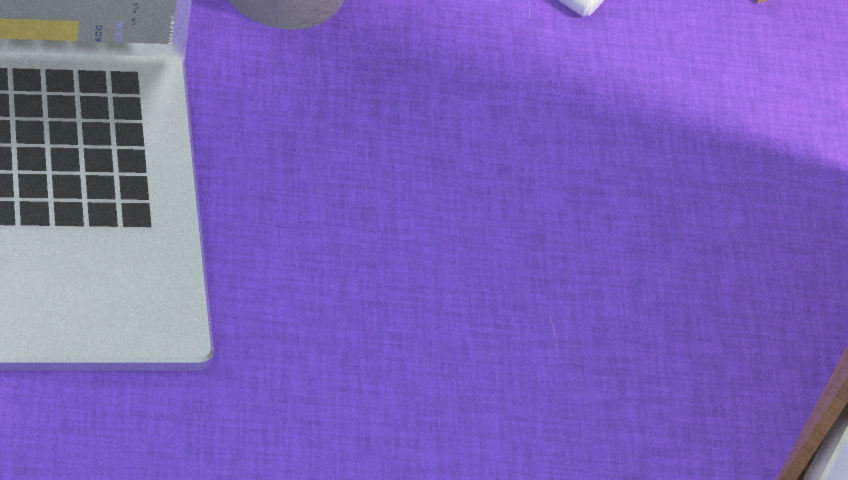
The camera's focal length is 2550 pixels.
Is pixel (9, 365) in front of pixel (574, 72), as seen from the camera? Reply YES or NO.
YES.
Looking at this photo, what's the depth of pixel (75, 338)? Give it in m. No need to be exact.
1.4 m.
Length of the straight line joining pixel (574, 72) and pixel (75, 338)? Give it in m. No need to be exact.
0.4 m.
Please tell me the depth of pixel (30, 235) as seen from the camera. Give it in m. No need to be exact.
1.4 m.
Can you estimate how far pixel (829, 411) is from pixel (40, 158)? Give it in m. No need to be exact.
0.5 m.
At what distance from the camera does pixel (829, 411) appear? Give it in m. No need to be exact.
1.3 m.
